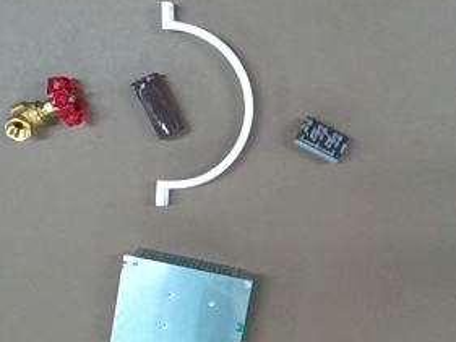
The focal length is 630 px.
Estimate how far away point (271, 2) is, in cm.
61.1
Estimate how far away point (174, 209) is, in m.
0.65
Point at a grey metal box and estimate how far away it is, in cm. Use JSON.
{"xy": [184, 305], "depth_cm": 62.5}
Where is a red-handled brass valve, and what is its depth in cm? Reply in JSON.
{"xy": [64, 106], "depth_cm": 59.2}
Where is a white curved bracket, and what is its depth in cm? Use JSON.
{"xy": [169, 25], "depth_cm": 60.3}
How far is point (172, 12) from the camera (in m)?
0.62
